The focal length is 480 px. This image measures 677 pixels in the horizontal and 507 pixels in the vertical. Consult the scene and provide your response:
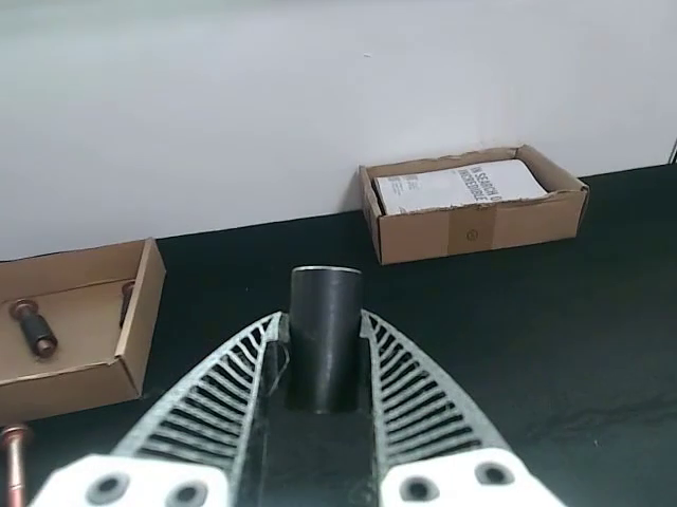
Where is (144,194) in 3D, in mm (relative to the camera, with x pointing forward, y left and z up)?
(504, 199, 54)

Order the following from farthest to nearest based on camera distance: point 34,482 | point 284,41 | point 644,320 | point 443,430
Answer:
point 284,41
point 644,320
point 34,482
point 443,430

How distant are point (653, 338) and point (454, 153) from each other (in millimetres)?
257

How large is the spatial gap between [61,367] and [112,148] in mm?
218

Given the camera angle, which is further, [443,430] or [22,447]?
[22,447]

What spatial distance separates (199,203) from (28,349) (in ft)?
0.685

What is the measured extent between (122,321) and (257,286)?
11.6 cm

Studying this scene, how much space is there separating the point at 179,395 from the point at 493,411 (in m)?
0.253

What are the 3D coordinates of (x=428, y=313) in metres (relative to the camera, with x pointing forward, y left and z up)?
(0.387, -0.076, -0.054)

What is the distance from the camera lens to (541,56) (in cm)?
46.4

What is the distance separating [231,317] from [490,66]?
33.9 cm

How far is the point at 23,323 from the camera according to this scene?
40.4 centimetres

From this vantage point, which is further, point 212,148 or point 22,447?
point 212,148

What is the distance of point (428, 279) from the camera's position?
1.398 ft

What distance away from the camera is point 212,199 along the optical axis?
0.515 metres

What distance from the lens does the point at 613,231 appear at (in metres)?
0.459

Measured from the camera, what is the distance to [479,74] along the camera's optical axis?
0.469 meters

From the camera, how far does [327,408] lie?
4.79 inches

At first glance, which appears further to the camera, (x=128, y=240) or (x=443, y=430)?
(x=128, y=240)

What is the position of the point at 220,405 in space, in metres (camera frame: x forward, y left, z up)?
(0.097, 0.023, -0.032)

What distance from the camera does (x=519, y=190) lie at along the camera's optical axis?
0.455 metres

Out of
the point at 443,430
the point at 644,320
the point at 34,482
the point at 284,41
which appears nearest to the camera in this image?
the point at 443,430

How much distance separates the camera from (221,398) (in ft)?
0.322
